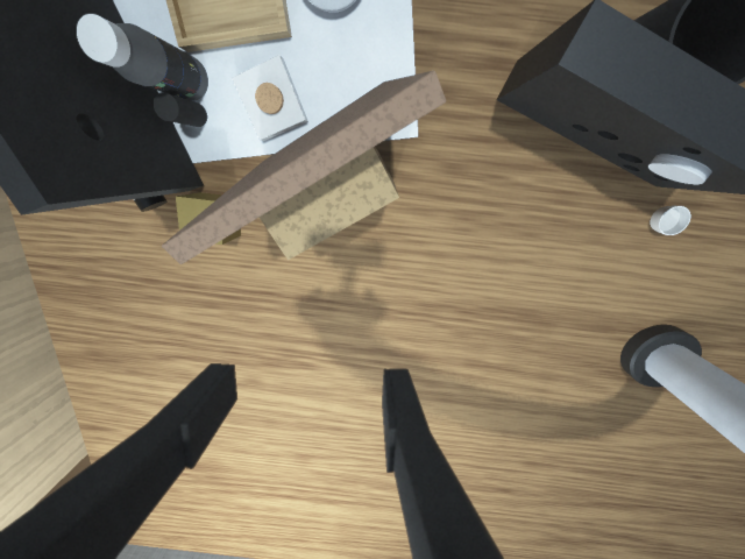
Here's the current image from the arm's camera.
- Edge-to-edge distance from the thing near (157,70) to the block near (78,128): 0.019 m
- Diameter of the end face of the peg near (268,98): 0.029 m
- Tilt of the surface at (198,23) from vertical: 90°
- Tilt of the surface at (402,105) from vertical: 77°
